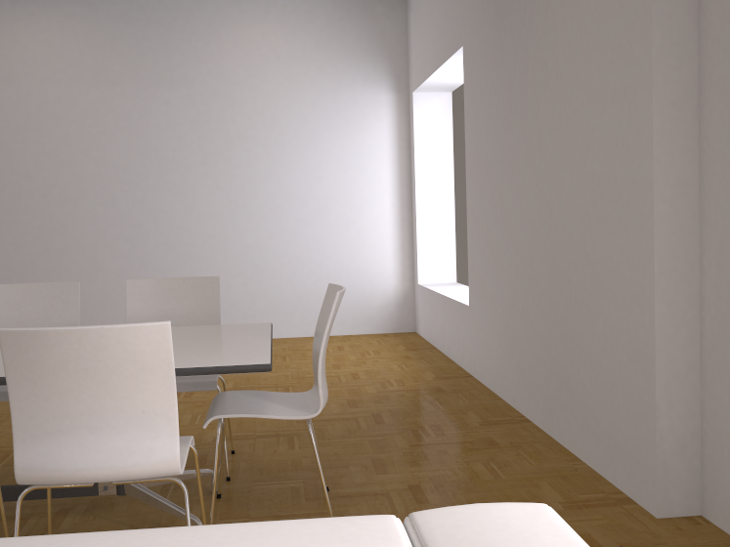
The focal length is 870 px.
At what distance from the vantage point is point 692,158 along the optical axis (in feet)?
10.8

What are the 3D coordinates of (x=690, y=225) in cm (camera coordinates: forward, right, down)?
(330, 125, -19)

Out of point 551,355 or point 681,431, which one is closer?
point 681,431

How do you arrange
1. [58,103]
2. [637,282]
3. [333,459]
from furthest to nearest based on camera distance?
[58,103] → [333,459] → [637,282]

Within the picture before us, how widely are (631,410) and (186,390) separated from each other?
1972mm

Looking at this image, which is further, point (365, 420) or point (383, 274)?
point (383, 274)

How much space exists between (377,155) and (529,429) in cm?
468

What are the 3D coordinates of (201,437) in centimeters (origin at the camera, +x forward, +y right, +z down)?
(490, -92, 92)

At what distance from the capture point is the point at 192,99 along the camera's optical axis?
8.71 m

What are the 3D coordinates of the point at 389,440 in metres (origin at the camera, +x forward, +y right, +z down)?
(4.69, 0.13, 0.90)

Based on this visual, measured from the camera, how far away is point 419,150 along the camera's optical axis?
28.7ft

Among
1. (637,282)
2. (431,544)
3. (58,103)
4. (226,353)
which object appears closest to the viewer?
(431,544)

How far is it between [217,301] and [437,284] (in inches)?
175

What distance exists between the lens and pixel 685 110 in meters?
3.27

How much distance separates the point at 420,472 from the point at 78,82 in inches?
242

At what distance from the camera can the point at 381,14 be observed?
8.85 m

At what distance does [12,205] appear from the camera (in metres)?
8.59

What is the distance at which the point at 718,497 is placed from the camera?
324cm

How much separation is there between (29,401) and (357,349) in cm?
559

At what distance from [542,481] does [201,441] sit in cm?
193

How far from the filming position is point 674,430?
3.35 m

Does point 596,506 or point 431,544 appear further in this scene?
point 596,506

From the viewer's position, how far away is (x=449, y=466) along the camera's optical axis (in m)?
4.16
